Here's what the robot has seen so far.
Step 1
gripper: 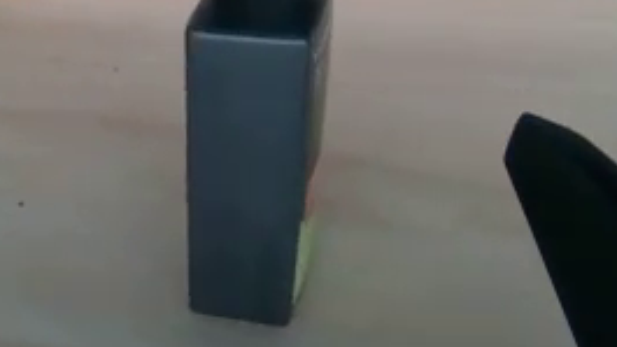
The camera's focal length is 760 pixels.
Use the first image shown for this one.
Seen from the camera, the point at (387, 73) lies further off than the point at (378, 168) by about 0.078 m.
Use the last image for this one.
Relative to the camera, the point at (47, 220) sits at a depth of 0.290 m.
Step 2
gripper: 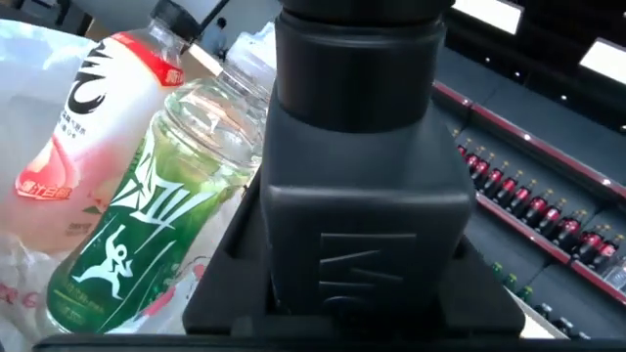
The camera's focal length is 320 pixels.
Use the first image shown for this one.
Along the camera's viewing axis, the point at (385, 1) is 0.493 m out.
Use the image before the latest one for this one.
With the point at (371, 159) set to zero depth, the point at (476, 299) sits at -0.072 m.
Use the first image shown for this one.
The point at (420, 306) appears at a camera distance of 0.270 m.
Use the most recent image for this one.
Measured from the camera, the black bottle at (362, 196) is 0.052 m away.
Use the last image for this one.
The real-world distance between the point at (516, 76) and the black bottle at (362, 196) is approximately 2.678 m.
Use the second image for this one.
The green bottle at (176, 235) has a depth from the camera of 0.197 m.
